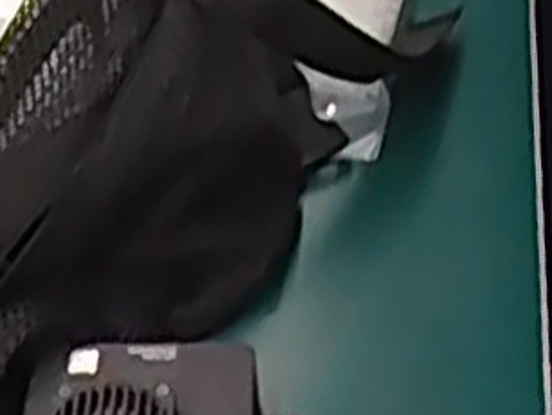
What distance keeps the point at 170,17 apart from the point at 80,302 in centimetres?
10.6

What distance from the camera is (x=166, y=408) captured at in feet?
1.397

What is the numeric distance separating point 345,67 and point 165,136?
82mm

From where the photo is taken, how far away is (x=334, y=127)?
1.788 ft

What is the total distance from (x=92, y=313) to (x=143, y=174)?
0.174ft

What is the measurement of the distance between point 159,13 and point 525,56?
16.3 cm

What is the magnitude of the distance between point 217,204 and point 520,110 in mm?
130

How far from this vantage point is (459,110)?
542 mm

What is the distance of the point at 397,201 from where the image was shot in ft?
1.730

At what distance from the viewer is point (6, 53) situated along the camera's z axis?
19.85 inches

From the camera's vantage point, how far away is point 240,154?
20.03 inches

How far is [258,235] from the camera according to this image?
1.680ft

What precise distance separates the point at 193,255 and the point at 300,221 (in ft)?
0.175

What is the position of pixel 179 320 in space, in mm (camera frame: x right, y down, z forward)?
(-35, 41, 497)

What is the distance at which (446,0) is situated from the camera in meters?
0.582

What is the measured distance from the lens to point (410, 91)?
1.786 feet

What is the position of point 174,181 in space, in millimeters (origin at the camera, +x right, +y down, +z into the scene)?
(-37, -9, 490)

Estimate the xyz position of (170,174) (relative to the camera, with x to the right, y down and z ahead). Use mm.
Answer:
(-38, -12, 489)
